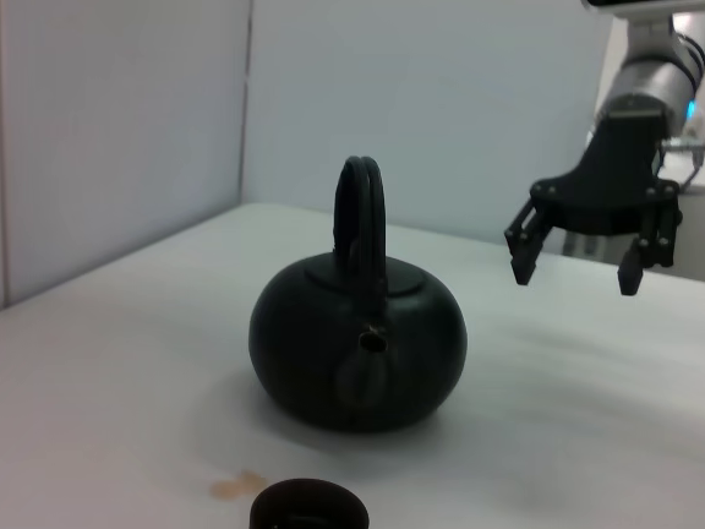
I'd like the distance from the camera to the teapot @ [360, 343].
It's about 406 mm away.
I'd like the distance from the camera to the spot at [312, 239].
It's about 811 mm away.
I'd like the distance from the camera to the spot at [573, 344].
It's about 603 mm away.
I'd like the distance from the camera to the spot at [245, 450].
It's about 416 mm away.
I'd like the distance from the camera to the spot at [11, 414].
It's about 427 mm away.
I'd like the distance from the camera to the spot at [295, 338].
It's about 416 mm away.
